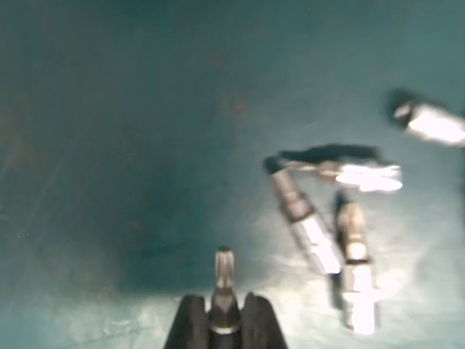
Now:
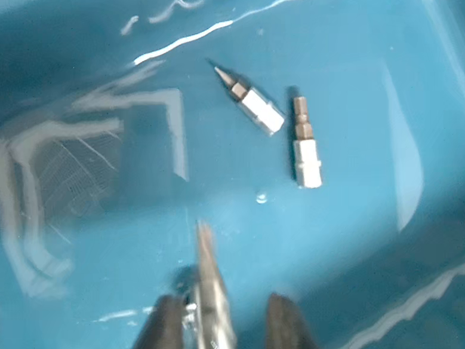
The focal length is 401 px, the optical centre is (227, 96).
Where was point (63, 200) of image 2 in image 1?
out of view
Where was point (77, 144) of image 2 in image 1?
out of view
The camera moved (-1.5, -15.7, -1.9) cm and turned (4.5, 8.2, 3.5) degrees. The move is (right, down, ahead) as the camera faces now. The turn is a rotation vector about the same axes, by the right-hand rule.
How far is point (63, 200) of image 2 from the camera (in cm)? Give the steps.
In image 1: out of view, so can't triangulate
Depth by eye ≈ 14.5 cm
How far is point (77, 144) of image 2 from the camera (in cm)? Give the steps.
In image 1: out of view, so can't triangulate
Depth by eye ≈ 14.7 cm
